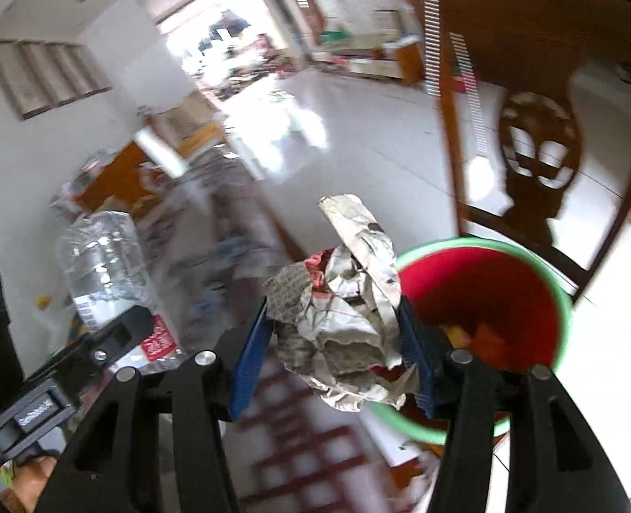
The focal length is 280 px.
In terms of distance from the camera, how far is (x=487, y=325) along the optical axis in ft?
1.23

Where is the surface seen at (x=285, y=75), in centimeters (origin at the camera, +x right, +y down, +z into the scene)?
(-57.2, -318.4, 427.6)

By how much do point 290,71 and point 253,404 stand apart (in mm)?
5212

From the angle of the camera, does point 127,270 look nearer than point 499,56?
Yes

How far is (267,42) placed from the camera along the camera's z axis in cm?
395.7

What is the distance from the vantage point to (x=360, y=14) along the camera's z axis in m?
2.18

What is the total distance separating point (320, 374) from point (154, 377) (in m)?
0.06

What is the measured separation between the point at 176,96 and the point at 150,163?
310.6cm

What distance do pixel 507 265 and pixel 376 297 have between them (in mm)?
280

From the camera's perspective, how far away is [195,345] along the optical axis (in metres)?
0.32

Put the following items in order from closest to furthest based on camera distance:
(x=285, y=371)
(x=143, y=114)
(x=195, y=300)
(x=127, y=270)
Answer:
(x=127, y=270) < (x=285, y=371) < (x=195, y=300) < (x=143, y=114)

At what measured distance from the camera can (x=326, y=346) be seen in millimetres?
105

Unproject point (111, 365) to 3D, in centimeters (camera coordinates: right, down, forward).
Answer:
(-10.1, 5.6, 10.5)

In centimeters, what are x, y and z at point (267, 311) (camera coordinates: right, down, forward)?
(-1.9, 2.2, 10.9)

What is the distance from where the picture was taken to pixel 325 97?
8.740 feet

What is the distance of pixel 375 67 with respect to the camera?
220.4 cm

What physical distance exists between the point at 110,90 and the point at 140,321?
11.471ft

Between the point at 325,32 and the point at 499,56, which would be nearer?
the point at 499,56

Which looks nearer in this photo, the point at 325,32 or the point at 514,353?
the point at 514,353

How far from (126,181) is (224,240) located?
0.61 meters

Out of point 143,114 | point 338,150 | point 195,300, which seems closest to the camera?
point 195,300

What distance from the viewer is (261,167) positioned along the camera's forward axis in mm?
2268

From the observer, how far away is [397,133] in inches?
66.31
